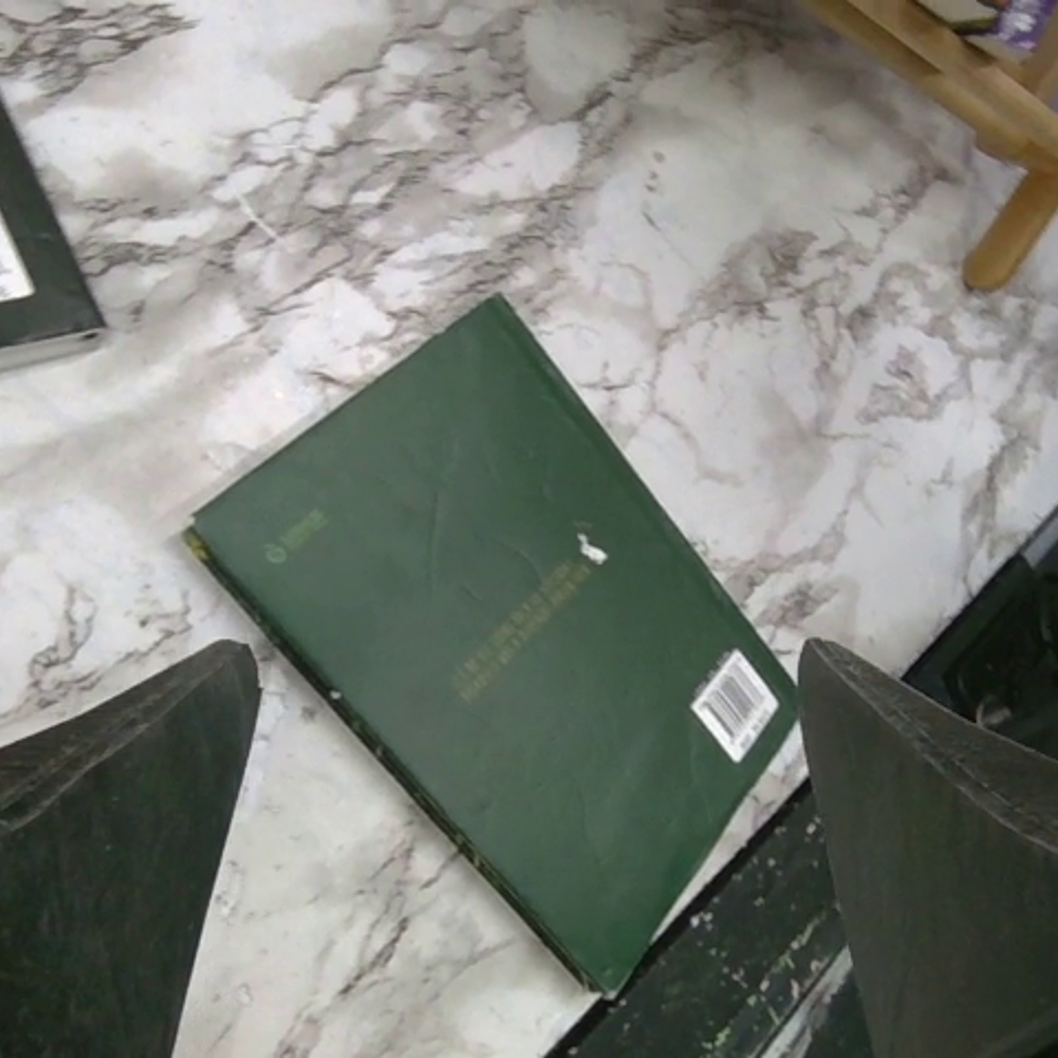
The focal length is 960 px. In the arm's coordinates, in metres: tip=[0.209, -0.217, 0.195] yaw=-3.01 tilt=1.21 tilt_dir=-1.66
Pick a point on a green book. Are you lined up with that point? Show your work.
Green book: pixel (499, 640)
Spot straight below the gripper: (240, 737)
Error right in the picture ≈ 0.081 m
Error up in the picture ≈ 0.036 m
Picture right, in the arm's axes = (cos(yaw), sin(yaw)) = (cos(-3.01), sin(-3.01)) = (-0.991, -0.131)
Picture up, in the arm's axes = (-sin(yaw), cos(yaw)) = (0.131, -0.991)
Move = error right · picture right + error up · picture up = 0.081 · (-0.991, -0.131) + 0.036 · (0.131, -0.991) = (-0.076, -0.046) m
Goal = tip + move = (0.209, -0.217) + (-0.076, -0.046) = (0.133, -0.263) m
Distance to move = √((-0.076)² + (-0.046)²) = 0.089 m
Lined up (within 0.02 m)? 0.089 ≥ 0.02, so no
